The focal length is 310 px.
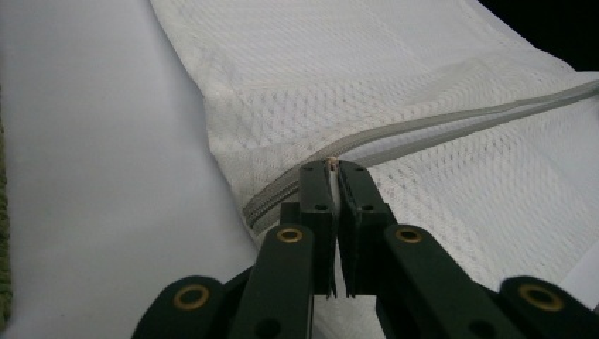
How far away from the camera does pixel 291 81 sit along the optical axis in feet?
0.61

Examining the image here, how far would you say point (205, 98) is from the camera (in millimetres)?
155

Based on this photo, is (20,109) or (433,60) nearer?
(20,109)

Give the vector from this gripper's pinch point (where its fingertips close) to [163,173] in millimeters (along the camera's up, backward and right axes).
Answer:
(6, -12, -65)

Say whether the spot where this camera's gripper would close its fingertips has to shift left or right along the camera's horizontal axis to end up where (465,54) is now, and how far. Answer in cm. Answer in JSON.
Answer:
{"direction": "right", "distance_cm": 15.3}

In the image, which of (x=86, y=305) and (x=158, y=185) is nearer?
(x=86, y=305)

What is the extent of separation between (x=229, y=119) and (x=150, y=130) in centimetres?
3.6

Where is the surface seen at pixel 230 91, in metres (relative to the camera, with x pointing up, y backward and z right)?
(0.042, -0.163, -0.037)

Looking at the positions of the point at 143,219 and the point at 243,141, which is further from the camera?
the point at 243,141

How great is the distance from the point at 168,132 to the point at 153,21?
85 millimetres

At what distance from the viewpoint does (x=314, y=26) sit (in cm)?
23.5

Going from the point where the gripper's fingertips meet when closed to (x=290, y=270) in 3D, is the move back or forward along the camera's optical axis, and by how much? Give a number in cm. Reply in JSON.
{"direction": "back", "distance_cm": 5.3}

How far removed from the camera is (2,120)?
11.7 centimetres

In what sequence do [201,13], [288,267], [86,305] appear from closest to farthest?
[288,267]
[86,305]
[201,13]

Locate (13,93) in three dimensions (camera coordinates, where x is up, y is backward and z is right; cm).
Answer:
(3.1, -12.4, -11.7)

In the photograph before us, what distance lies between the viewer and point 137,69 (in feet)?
0.50

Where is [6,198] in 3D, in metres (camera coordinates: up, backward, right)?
(-0.009, -0.101, -0.098)

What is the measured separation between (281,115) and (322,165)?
0.06m

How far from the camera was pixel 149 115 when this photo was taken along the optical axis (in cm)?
13.9

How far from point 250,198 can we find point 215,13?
0.499ft

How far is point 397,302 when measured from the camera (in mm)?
67

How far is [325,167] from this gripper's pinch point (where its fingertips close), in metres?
0.009

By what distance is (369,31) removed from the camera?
26.0 cm

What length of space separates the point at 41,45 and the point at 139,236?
11.0 cm

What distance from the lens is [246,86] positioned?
0.556 ft

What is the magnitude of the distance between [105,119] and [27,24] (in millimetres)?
70

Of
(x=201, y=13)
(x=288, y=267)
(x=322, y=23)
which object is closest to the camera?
(x=288, y=267)
